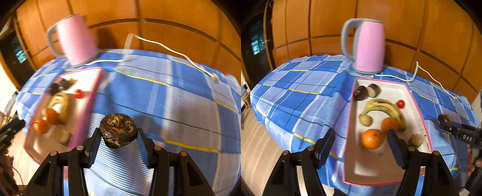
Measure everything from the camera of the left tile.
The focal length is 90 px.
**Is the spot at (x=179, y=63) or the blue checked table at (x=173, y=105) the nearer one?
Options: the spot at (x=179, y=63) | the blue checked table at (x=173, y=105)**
the blue checked table at (x=173, y=105)

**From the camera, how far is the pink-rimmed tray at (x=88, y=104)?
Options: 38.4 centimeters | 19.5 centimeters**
19.5 centimeters

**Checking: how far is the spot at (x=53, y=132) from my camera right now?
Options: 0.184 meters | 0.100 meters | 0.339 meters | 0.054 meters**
0.184 meters

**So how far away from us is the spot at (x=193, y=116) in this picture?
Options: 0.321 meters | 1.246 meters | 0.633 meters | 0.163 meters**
0.163 meters

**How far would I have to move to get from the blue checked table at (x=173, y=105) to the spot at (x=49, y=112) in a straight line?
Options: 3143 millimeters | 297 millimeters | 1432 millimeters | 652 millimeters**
297 millimeters

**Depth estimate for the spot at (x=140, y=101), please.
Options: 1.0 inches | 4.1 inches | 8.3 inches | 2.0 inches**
8.3 inches

